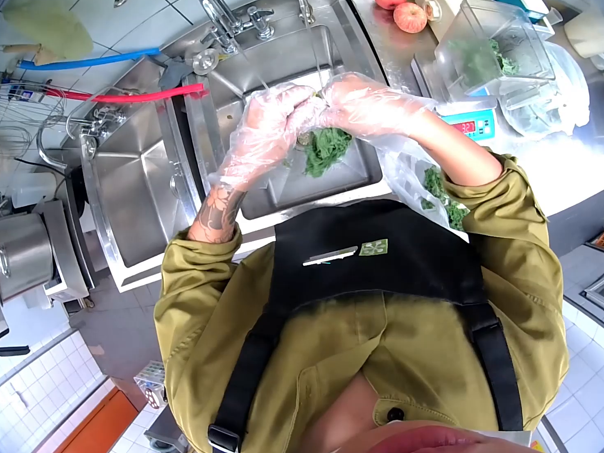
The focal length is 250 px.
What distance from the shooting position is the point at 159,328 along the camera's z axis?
267 millimetres

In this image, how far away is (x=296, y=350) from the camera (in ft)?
0.658

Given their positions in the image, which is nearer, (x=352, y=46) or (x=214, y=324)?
(x=214, y=324)

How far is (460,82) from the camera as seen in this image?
0.323 m

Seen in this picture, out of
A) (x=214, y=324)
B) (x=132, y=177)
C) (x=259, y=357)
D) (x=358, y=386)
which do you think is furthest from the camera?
(x=132, y=177)

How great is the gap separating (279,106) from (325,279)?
0.192 metres

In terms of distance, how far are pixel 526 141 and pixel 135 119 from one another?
1376mm

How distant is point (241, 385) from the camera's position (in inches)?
7.17

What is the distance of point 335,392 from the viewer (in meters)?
0.151

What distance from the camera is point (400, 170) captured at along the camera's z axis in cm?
47.3

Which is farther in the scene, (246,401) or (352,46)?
(352,46)

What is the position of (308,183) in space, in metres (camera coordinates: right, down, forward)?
(0.021, -0.144, 0.848)

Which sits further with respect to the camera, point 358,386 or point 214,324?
point 214,324

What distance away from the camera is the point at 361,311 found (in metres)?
0.213

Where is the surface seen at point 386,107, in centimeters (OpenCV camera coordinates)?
(8.2, -11.8, 22.0)

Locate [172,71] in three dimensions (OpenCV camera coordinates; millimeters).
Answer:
(-358, -422, 529)

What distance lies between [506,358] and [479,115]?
1.698ft

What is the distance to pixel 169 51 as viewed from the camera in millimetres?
480

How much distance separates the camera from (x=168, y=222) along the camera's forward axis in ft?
3.298

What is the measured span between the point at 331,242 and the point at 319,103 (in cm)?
18.2

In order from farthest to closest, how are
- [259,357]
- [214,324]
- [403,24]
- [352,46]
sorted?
1. [352,46]
2. [403,24]
3. [214,324]
4. [259,357]

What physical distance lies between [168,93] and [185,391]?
2.242ft

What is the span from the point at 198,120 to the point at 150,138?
0.553 metres
